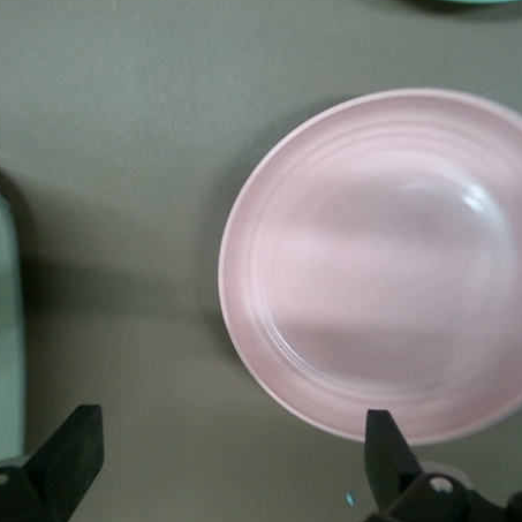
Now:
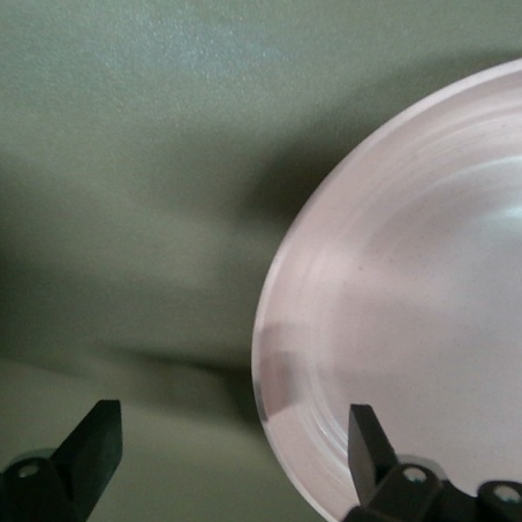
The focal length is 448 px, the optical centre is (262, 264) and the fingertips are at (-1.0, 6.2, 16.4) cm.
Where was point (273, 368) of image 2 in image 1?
[238, 313]
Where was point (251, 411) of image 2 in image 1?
[231, 349]
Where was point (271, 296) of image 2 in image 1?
[225, 263]
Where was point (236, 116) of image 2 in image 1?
[197, 152]
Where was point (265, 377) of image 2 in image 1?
[233, 321]
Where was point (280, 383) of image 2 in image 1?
[244, 323]
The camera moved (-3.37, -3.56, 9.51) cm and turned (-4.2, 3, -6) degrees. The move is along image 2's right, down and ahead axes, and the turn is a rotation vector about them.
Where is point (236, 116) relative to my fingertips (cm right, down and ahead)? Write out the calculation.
Same point in image 1: (197, 152)
Lens distortion: small
Without the rotation = (197, 152) rotated by (4.2, -3, 6) degrees = (185, 108)
Parallax in x = 185 - 236 = -51 px
Pixels from centre = 185 - 262 = -77 px
Depth = (focal length * move right - pixels from centre * move ahead) / parallax = (448 * (-3.37) - (-77) * 9.51) / (-51) = (-1509.76 - (-732.27)) / (-51) = -777.49 / (-51) = 15.2 cm
Right of the camera = (x - centre x) * depth / focal length = (236 - 262) * 15.2 / 448 = -0.9 cm
Down from the camera = (y - centre y) * depth / focal length = (116 - 264) * 15.2 / 448 = -5.0 cm
From the fingertips = (right, down, depth) - fingertips = (-0.9, -5.0, 15.2) - (-1.0, 6.2, 16.4) = (0.1, -11.2, -1.2) cm
If I closed now, would that point be between the fingertips? no
